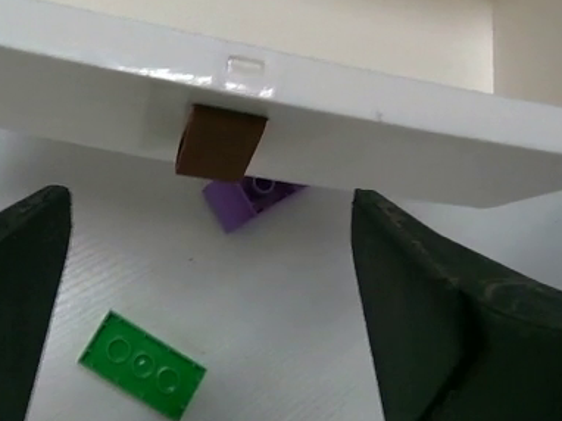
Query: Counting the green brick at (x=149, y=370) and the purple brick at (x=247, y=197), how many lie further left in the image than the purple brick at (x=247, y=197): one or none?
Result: one
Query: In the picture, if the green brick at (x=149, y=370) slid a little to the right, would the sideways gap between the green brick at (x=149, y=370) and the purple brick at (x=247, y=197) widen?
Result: no
